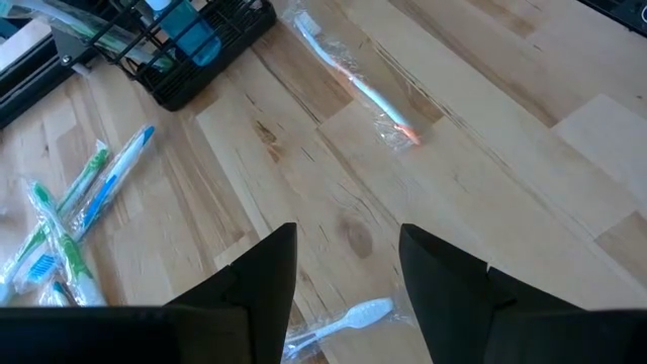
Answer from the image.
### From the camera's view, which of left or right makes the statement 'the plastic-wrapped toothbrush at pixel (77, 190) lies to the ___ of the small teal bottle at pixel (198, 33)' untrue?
right

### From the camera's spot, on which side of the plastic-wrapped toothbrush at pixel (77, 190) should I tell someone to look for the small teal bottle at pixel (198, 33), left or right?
right

